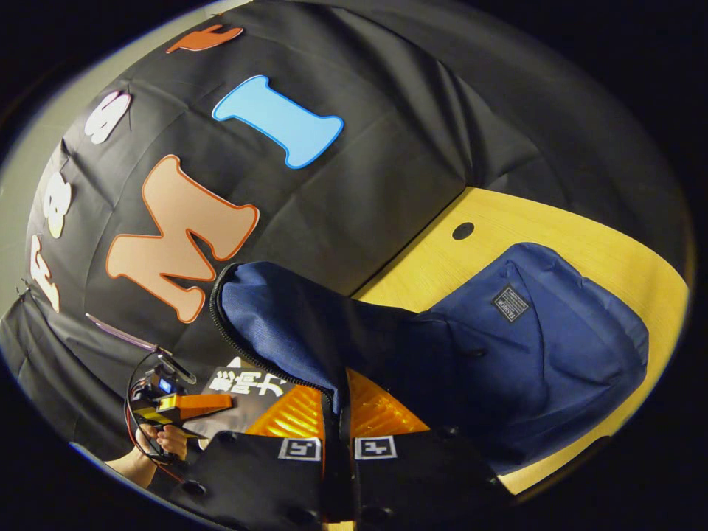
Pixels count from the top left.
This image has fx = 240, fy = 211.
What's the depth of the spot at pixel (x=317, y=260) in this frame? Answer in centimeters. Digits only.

55.6

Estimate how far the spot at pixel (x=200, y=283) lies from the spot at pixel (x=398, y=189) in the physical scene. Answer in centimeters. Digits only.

55.7

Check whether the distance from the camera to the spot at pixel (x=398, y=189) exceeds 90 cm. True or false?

False.

